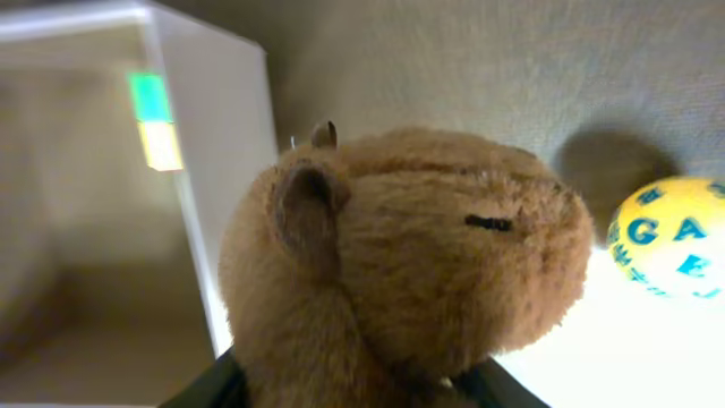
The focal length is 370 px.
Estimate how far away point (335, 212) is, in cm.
6.7
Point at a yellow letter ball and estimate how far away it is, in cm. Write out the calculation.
Pixel: (665, 238)
Edges: (666, 179), (666, 295)
Size in pixels = 295 − 179 = 116 px
Physical size ≈ 5.8 cm
Distance = focal length × physical size ÷ size in pixels = 370 × 5.8 ÷ 116 = 18.5 cm
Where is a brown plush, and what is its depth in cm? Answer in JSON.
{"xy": [406, 245], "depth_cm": 6.3}
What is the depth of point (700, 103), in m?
0.204
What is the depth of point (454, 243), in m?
0.063
